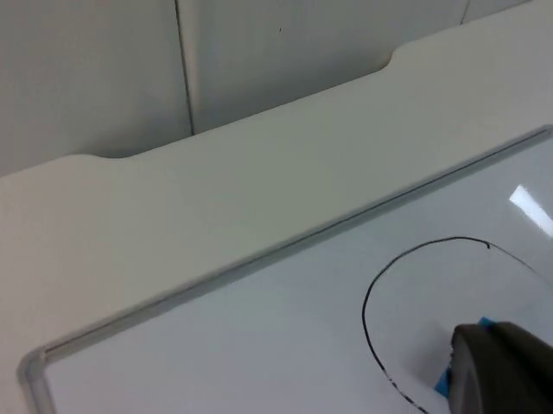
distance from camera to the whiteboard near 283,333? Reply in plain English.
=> Looks like 43 centimetres.
